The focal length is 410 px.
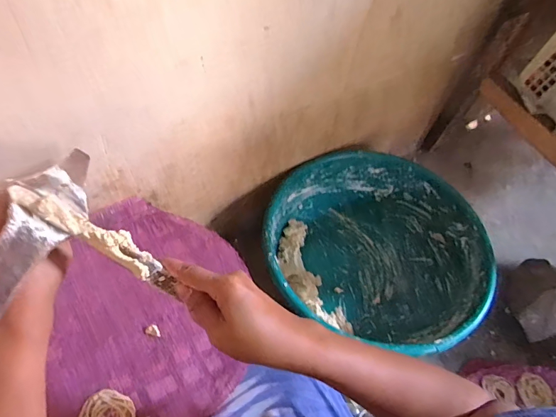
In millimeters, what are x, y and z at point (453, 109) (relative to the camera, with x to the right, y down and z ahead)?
(429, -241, 1061)

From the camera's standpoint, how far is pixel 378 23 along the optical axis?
0.696m

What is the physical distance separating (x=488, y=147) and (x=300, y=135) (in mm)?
642

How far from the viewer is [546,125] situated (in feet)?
2.821

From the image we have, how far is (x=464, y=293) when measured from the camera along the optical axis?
827 mm

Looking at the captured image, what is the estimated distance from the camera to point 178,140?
63.1cm

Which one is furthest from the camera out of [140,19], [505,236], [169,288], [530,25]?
[505,236]

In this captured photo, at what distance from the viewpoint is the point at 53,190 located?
0.382 meters

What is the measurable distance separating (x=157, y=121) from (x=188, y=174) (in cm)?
14.5

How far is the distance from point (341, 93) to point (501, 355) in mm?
635

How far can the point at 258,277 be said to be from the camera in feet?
3.162

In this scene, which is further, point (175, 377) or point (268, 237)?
point (268, 237)

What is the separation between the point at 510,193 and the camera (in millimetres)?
1140

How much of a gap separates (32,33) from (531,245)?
1.140m

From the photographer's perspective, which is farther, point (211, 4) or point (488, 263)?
point (488, 263)

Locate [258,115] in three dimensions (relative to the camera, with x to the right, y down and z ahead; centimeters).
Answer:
(-3.4, -15.6, 70.6)

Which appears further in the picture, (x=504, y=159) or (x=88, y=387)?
(x=504, y=159)

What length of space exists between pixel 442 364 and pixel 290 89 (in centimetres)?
62.1

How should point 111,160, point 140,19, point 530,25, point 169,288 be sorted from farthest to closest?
point 530,25
point 111,160
point 140,19
point 169,288

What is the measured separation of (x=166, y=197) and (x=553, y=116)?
2.466 feet

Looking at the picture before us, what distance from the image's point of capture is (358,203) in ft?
3.309

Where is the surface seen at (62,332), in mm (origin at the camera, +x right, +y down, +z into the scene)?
(-302, 175, 545)

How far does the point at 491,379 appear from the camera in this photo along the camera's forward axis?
828mm
